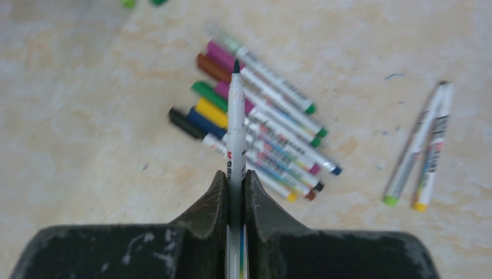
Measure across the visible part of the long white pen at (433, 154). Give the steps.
Actual span ≈ 12.9 cm
Edges: (419, 211), (451, 83)
Span in the image = sqrt((451 - 419)^2 + (211 - 83)^2) = 132 px
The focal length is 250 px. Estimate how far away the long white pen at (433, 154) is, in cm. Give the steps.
Depth = focal length * actual span / span in the image = 250 * 12.9 / 132 = 24.4 cm
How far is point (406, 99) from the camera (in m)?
0.246
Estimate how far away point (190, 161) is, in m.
0.237
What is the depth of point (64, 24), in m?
0.248
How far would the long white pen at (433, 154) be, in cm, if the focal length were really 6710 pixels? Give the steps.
Depth = focal length * actual span / span in the image = 6710 * 12.9 / 132 = 655.8 cm
